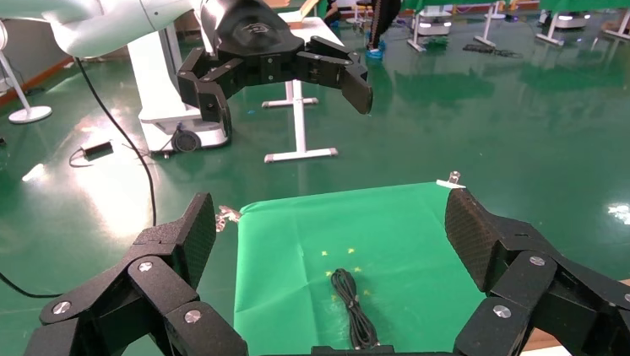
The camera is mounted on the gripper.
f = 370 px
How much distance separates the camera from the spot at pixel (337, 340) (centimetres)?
61.9 cm
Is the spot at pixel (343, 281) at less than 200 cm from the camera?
Yes
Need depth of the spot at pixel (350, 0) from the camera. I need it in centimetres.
434.4 cm
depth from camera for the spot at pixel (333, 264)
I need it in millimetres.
770 mm
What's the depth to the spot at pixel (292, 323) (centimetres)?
64.8 cm
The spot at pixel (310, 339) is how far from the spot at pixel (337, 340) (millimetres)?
46 mm
